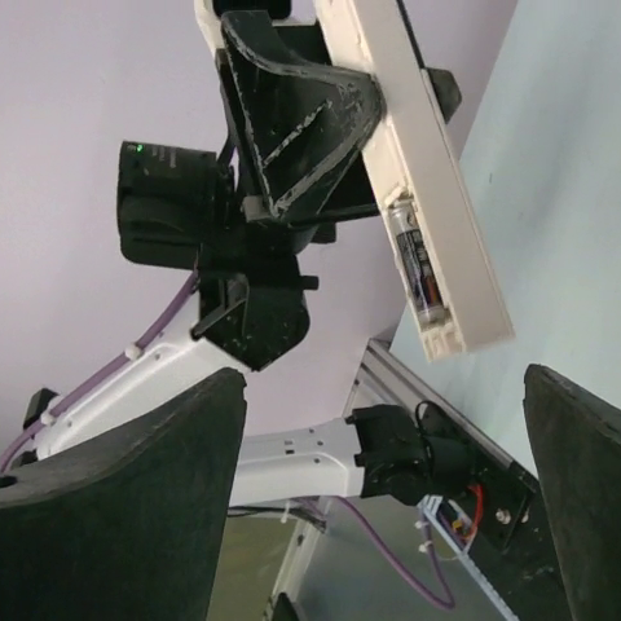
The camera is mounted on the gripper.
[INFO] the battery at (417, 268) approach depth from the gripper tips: 5 centimeters
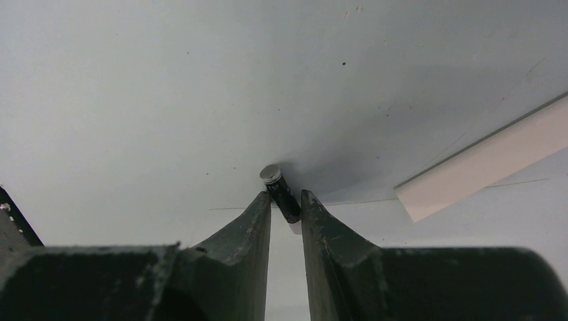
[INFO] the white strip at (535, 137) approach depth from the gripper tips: 2 centimeters
